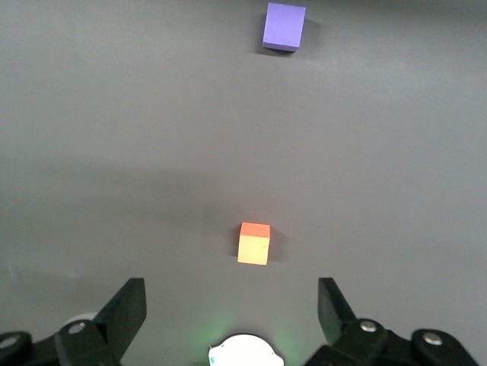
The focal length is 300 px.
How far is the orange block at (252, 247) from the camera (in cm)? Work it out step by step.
Actual size ≈ 8.6 cm
Endpoints: (251, 264), (256, 223)
Size in pixels = √((256 − 251)² + (264 − 223)²) = 41 px
Depth = focal length × actual size / size in pixels = 300 × 8.6 / 41 = 62.9 cm
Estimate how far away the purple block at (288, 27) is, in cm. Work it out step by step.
Actual size ≈ 6.1 cm
Endpoints: (265, 24), (302, 30)
Size in pixels = √((302 − 265)² + (30 − 24)²) = 37 px
Depth = focal length × actual size / size in pixels = 300 × 6.1 / 37 = 49.5 cm
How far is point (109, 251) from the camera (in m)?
0.687
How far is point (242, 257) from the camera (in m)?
0.605
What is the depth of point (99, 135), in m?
0.610
